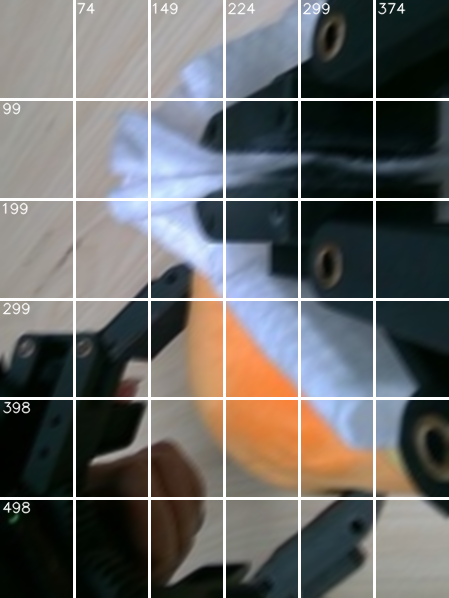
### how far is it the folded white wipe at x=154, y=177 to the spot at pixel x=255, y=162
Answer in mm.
22 millimeters

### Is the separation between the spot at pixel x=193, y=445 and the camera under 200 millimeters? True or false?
False

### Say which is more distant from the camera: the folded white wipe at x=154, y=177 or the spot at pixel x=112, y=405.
The spot at pixel x=112, y=405

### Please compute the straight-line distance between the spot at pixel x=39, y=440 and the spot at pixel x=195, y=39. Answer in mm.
195 millimeters

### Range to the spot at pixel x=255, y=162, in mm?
90 millimeters

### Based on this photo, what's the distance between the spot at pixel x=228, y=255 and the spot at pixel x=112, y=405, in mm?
101 millimeters

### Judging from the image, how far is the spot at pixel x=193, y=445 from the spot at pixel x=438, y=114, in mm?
291 millimeters

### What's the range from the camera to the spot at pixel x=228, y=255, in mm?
97 millimeters

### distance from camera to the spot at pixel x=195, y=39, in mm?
256 millimeters

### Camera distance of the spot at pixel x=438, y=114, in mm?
75 millimeters

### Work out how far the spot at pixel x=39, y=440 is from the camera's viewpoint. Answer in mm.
170 millimeters

